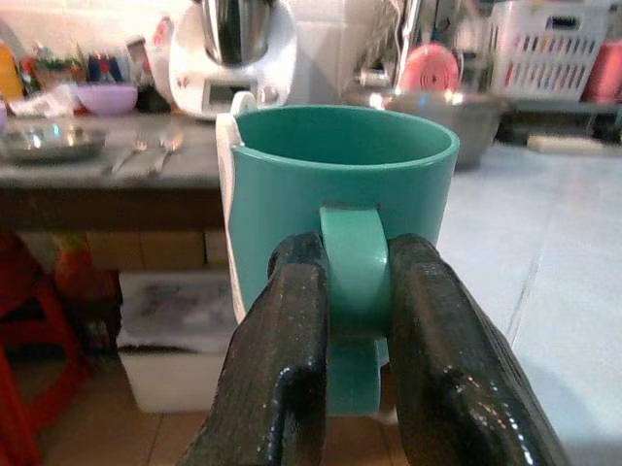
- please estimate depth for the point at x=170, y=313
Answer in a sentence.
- I'd estimate 99.6 cm.
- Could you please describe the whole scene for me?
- A dark two-fingered gripper is holding a teal mug by its handle in what looks like a kitchen. Behind it are counters with bowls, spoons, a white appliance with a metal jug and a white plastic basket. A white box sits beneath the counter on the left, above a tiled floor.
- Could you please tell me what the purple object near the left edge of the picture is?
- It is a purple bowl.
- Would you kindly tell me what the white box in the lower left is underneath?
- The dark-edged counter.
